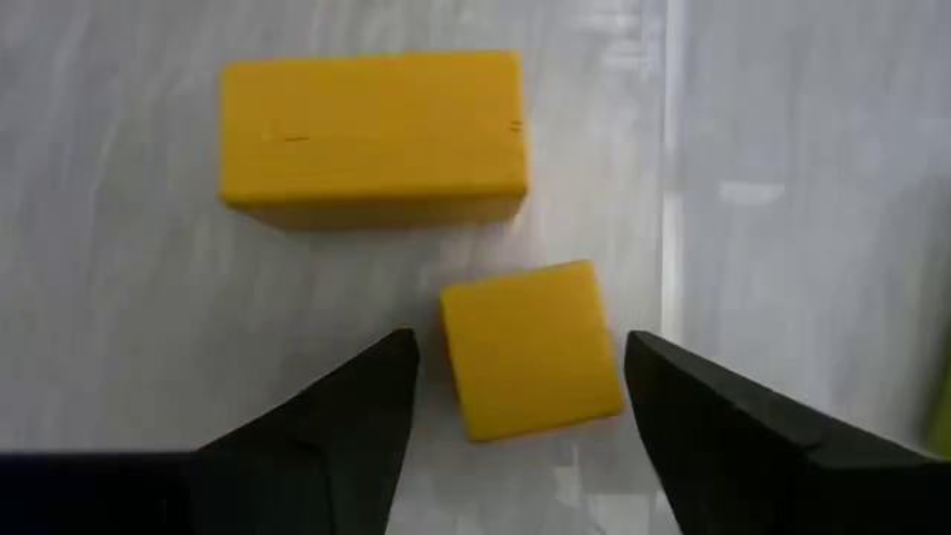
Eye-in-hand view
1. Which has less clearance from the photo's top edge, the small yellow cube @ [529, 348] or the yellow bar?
the yellow bar
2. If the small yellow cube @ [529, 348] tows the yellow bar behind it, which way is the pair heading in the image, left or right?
right
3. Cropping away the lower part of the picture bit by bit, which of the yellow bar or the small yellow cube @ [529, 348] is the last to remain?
the yellow bar
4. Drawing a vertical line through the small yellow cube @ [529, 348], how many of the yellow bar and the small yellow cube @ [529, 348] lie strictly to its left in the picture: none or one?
one
